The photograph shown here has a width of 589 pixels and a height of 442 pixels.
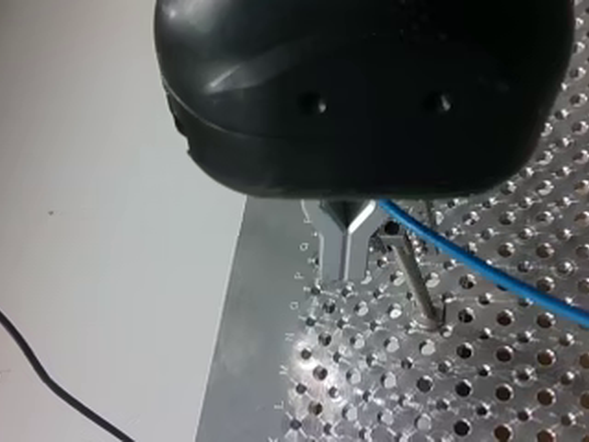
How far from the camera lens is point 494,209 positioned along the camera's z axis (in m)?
0.336

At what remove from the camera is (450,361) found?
307 mm

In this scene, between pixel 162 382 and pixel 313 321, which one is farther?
pixel 162 382

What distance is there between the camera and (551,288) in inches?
12.06

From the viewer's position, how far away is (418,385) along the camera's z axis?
31.1 centimetres

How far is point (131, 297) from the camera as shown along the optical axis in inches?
49.32

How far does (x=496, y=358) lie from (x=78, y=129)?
1442 millimetres

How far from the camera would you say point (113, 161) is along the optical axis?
1438 millimetres

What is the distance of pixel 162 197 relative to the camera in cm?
134.0

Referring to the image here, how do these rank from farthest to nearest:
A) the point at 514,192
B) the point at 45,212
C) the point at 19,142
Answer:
1. the point at 19,142
2. the point at 45,212
3. the point at 514,192

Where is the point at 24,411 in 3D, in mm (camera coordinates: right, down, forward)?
(-561, 397, 1167)

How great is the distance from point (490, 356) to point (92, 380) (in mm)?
1075

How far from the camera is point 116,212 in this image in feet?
4.475

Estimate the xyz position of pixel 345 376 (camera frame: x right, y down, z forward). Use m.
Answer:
(0.030, 0.091, 0.324)

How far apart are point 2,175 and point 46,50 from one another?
420mm

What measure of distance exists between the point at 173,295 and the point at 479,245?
0.978 m

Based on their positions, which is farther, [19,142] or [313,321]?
[19,142]

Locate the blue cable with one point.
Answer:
[529,295]
